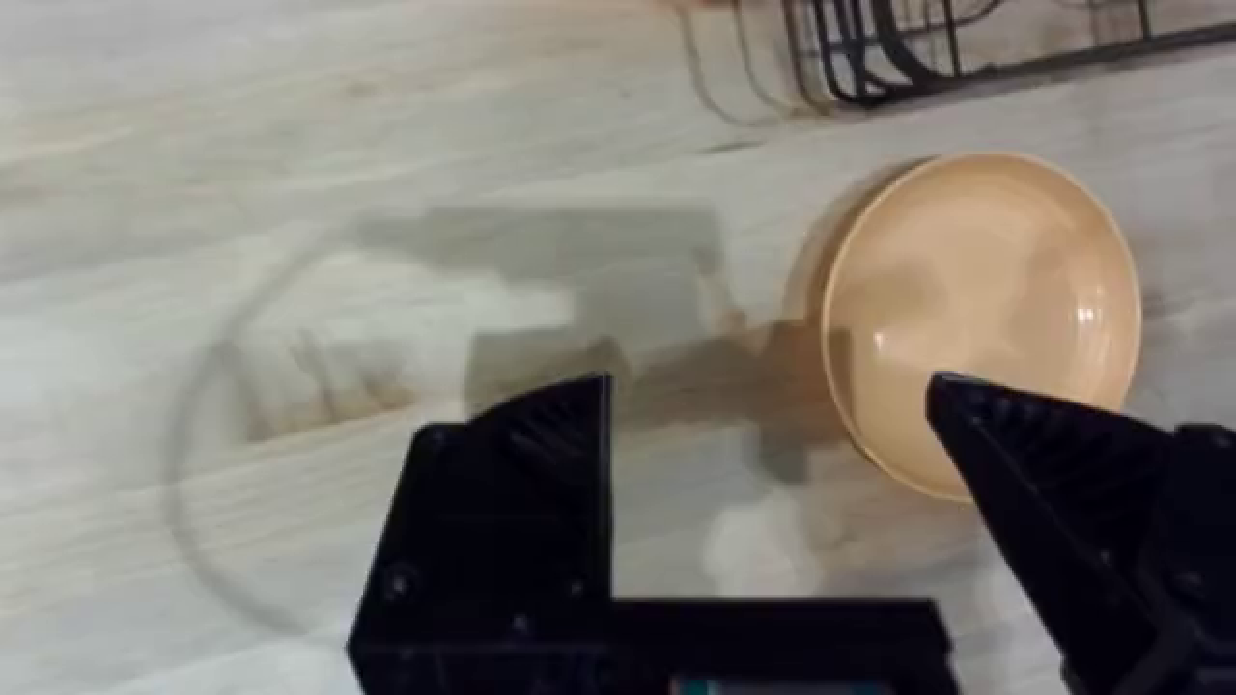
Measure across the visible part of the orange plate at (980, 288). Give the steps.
Real size ≈ 17.8 cm
Edges: (835, 398), (1116, 226)
Size in the image = √((1116 − 835)² + (398 − 226)²) = 329 px
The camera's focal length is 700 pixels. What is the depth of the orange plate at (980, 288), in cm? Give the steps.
Distance = focal length × real size ÷ size in the image = 700 × 17.8 ÷ 329 = 37.9 cm
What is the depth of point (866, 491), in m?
0.37
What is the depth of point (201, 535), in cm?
31.4
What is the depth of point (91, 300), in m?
0.31
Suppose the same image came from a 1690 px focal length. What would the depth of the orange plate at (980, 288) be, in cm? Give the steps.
Distance = focal length × real size ÷ size in the image = 1690 × 17.8 ÷ 329 = 91.4 cm
